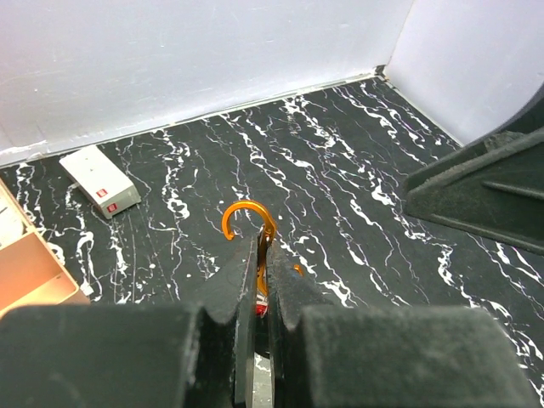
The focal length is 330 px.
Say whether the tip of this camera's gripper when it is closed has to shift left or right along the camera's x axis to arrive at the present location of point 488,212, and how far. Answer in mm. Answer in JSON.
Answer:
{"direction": "right", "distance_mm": 103}

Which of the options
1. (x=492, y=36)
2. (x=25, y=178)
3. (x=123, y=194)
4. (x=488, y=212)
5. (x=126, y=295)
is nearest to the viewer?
(x=488, y=212)

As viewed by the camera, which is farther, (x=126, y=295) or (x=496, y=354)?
(x=126, y=295)

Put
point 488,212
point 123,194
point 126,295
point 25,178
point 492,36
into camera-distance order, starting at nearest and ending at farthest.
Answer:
point 488,212 → point 126,295 → point 123,194 → point 25,178 → point 492,36

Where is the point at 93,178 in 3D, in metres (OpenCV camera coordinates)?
(-0.239, -0.039, 0.460)

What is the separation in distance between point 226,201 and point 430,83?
53.8 cm

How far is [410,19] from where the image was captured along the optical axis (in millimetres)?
713

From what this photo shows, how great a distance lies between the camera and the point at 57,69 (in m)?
0.47

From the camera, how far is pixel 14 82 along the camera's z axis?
459mm

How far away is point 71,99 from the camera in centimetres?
51.1

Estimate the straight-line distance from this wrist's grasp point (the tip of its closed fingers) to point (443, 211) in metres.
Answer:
0.09

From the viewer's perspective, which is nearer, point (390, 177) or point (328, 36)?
point (390, 177)

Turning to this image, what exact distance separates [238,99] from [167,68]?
14.9 cm

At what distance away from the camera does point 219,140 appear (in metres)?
0.58

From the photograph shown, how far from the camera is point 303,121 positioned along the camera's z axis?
0.64m

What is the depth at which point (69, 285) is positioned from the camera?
395 mm

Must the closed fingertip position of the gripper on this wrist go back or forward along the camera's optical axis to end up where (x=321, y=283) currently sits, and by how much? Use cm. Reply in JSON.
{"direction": "forward", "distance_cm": 28.3}

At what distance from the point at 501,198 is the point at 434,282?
34.2 centimetres

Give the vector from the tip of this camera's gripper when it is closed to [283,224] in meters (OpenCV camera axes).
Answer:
(0.027, 0.008, 0.334)

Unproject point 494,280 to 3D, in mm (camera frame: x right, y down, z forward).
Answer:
(317, 104, 457)

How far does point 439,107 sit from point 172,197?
59.4 centimetres

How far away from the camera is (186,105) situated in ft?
2.01

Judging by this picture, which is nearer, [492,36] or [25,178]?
[25,178]

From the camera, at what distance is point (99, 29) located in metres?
0.46

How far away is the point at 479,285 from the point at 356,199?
0.674ft

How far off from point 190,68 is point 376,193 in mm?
378

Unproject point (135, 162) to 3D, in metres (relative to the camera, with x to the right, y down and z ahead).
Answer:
(-0.208, -0.069, 0.532)
